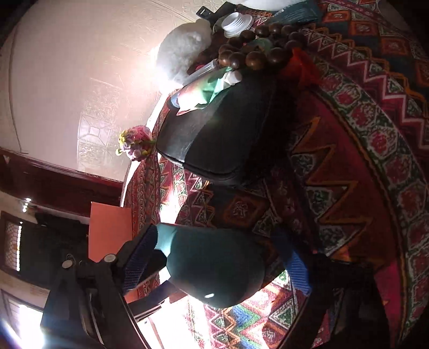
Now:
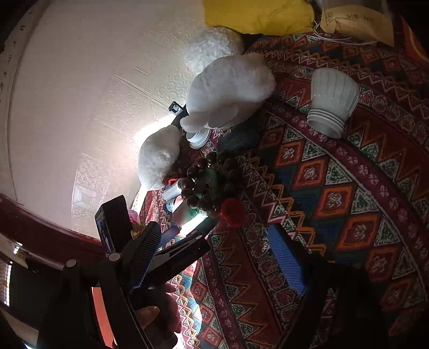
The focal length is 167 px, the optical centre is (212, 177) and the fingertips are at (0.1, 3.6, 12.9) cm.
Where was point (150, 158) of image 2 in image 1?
[174, 43]
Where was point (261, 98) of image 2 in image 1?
out of view
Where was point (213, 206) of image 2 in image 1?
[269, 59]
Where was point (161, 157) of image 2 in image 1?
[189, 40]
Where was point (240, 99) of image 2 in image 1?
out of view
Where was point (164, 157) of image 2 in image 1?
[193, 40]
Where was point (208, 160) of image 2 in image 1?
[256, 32]
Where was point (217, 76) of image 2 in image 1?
out of view
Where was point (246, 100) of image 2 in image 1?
out of view
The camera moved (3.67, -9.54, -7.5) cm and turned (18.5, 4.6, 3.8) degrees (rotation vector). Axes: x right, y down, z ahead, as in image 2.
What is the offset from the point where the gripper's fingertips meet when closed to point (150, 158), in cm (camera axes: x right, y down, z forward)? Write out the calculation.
Match in image 1: (174, 43)
Lens distortion: too large to triangulate
Depth by eye ≈ 32.9 cm
Right of the camera ≈ -13.0 cm
Down from the camera ≈ -4.0 cm
Offset = (right, down, depth) - fingertips = (-13.0, -4.0, 32.9) - (0.1, 3.6, 12.9) = (-13.1, -7.6, 20.0) cm
Between the fingers? no
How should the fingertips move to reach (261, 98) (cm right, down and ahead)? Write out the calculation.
Match in image 1: out of view, so can't triangulate
Depth by eye ≈ 18.2 cm
Right of the camera ≈ 6.1 cm
Down from the camera ≈ -9.8 cm
Offset = (right, down, depth) - fingertips = (6.1, -9.8, 18.2) - (0.1, 3.6, 12.9) = (6.0, -13.4, 5.3) cm
Between the fingers? no
